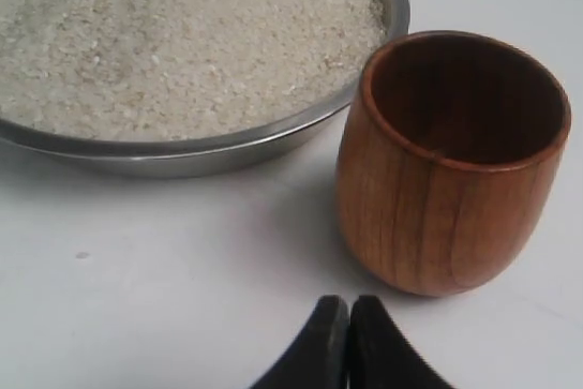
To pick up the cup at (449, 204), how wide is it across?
2.7 inches
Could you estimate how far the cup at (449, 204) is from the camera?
6.1 inches
